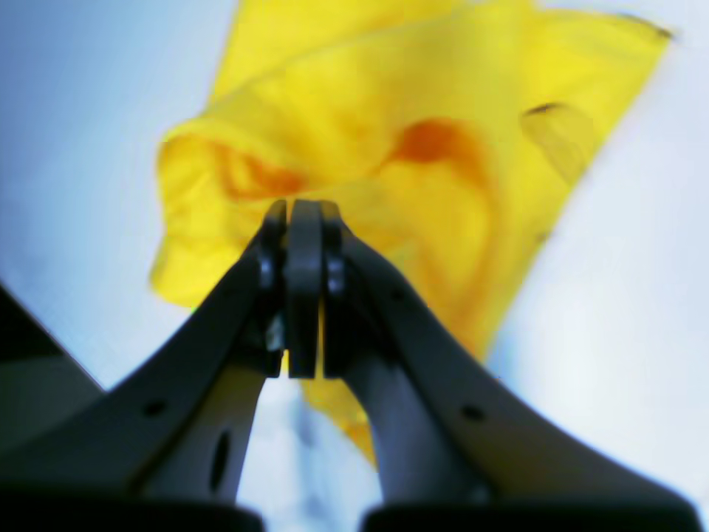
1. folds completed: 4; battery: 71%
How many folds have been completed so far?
4 folds
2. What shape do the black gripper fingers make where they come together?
A tapered wedge, narrowing toward the tip
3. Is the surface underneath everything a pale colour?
Yes, the surface is whitish.
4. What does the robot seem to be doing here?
It seems to be handling a crumpled yellow cloth, perhaps to pick it up or fold it.
5. Quick one: depth of the spot located at (427, 169) (cm)? Reply in plain English.
Somewhere near 22.5 cm.
6. Estimate depth: the surface at (510, 114). (in cm) Reply in plain English.
Looks like 21.7 cm.
